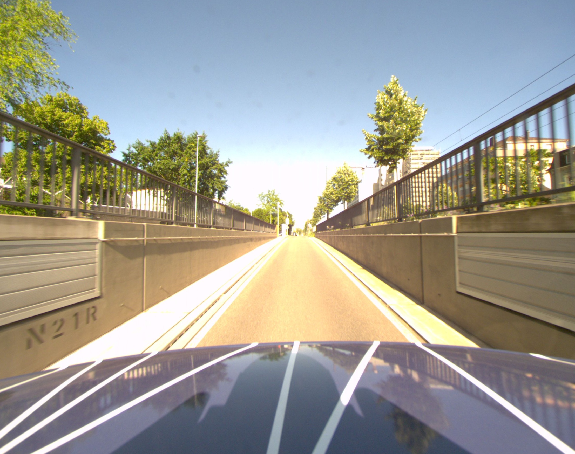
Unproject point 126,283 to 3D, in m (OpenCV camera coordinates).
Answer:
(-2.54, 0.89, 3.86)

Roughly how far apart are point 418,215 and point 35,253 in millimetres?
5587

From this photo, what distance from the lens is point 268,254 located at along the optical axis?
13.1m

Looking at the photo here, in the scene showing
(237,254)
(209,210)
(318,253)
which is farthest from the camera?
(318,253)

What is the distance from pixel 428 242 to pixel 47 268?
5062 millimetres

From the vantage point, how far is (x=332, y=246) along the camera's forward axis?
1487 centimetres

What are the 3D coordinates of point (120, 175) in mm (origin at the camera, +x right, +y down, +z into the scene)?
(-2733, -848, 4004)

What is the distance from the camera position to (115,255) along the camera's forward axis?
3661mm

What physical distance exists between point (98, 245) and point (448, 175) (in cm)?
522

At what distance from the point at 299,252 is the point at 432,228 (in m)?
9.39

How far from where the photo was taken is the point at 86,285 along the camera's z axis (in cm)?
317

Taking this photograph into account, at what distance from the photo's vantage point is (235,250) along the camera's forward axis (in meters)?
10.3

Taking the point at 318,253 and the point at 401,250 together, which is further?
the point at 318,253

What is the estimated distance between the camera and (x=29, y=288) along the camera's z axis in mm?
2524

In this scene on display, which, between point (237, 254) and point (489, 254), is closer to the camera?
point (489, 254)

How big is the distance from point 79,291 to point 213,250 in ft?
15.0

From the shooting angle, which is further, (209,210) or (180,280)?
(209,210)

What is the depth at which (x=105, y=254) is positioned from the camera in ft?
11.4

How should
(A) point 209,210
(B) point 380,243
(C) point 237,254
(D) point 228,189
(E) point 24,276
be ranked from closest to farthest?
(E) point 24,276, (B) point 380,243, (A) point 209,210, (C) point 237,254, (D) point 228,189

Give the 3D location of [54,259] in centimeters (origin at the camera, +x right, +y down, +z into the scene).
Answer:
(-260, 36, 277)

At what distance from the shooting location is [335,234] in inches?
538

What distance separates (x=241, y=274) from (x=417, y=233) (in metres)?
5.51

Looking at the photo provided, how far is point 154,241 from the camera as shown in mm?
4584
